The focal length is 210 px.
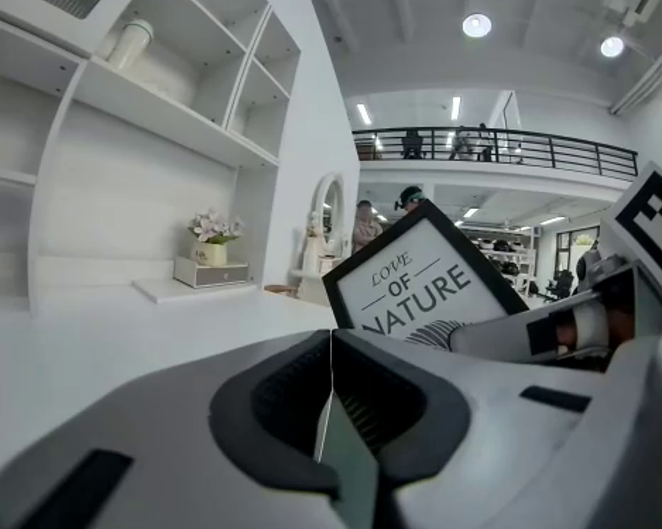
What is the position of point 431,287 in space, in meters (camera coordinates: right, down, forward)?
(0.089, 0.022, 0.183)

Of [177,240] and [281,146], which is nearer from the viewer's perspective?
[177,240]

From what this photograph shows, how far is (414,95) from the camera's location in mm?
4003

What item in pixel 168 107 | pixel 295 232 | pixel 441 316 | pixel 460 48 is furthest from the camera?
pixel 460 48

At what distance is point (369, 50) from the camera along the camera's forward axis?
3.297 metres

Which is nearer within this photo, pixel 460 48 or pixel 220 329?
pixel 220 329

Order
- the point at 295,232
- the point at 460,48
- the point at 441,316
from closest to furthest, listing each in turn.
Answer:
the point at 441,316 < the point at 295,232 < the point at 460,48

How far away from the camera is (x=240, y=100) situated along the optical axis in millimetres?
747

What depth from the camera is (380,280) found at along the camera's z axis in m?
0.216

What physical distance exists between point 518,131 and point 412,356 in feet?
18.348

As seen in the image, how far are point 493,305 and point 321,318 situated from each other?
0.539 metres

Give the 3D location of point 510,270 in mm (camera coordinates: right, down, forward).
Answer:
(3489, 234, 3504)

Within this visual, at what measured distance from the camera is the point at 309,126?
1350 millimetres

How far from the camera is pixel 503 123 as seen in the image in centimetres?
387.8

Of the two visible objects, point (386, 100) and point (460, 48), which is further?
point (386, 100)

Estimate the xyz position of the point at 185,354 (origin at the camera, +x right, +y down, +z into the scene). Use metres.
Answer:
(-0.247, 0.164, 0.322)

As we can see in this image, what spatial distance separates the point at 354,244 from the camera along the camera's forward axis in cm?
270.0

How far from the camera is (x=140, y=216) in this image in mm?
542

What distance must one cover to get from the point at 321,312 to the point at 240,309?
0.250m

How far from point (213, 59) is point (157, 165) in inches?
17.14

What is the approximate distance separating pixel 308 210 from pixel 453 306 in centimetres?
147.4

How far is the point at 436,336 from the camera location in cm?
16.6

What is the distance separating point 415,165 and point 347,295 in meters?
4.265
